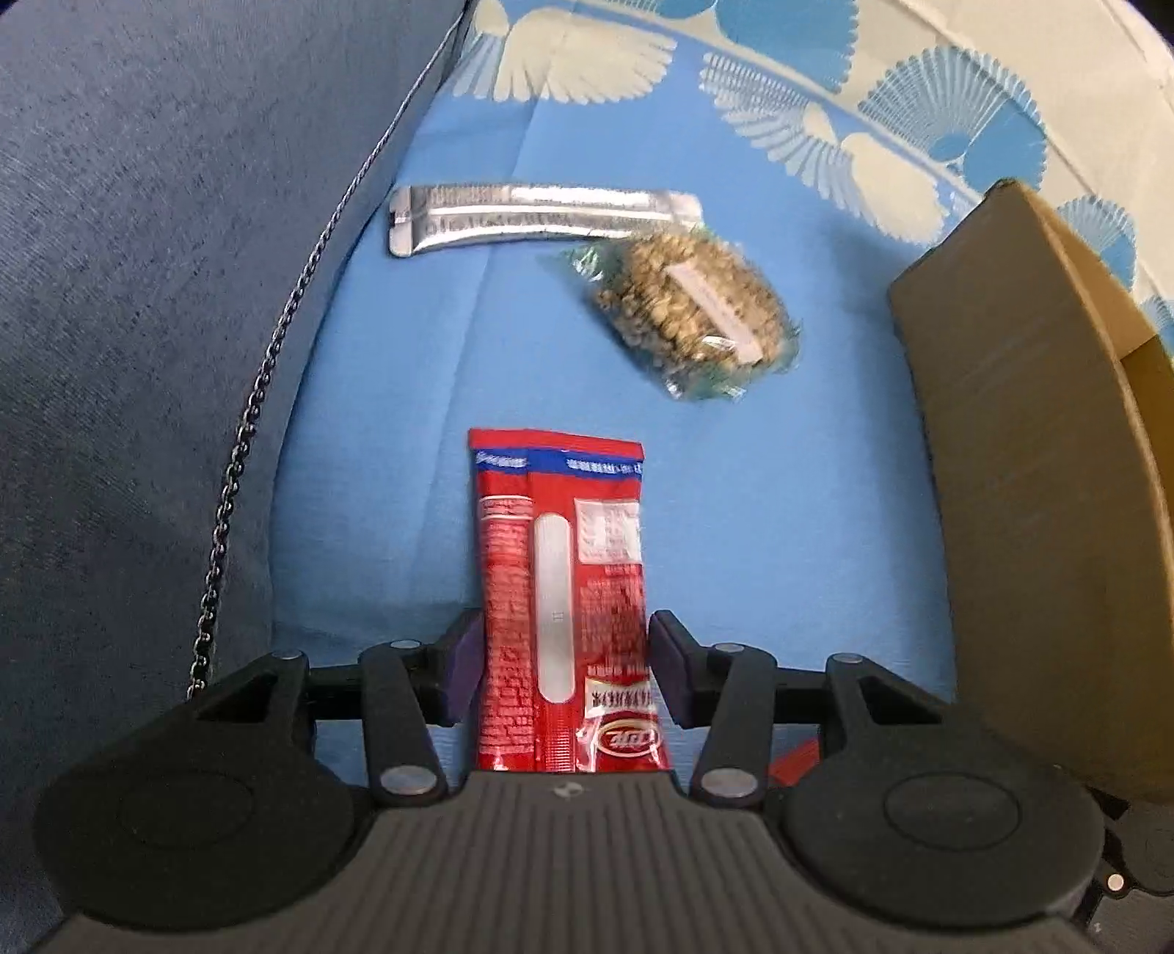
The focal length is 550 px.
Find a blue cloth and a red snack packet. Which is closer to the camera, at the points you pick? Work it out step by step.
Blue cloth: at (792, 534), depth ≈ 22.0 cm
Red snack packet: at (569, 687), depth ≈ 14.6 cm
Depths: 14.6 < 22.0
Closer: red snack packet
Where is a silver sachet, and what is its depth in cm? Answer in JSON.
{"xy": [430, 216], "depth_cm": 22.3}
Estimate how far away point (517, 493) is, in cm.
16.8
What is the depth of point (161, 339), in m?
0.089
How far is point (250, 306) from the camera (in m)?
0.130
